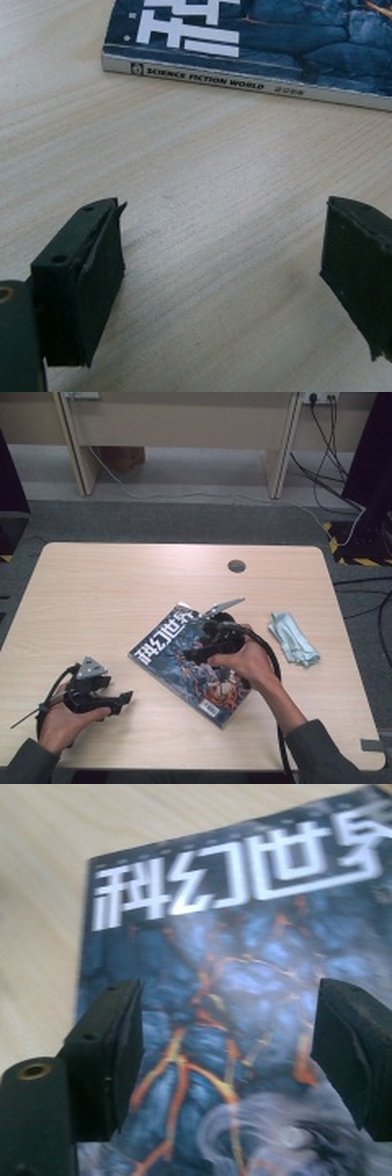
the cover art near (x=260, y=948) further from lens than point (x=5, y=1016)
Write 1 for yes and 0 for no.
0
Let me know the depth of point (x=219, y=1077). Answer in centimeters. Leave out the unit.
14.8
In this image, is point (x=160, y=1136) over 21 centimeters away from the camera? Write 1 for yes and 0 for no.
0
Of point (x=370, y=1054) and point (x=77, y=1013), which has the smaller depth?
point (x=370, y=1054)
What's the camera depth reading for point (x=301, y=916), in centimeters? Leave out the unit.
16.6
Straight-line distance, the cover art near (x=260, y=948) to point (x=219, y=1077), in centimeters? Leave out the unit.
6.1
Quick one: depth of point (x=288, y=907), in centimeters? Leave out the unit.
17.0
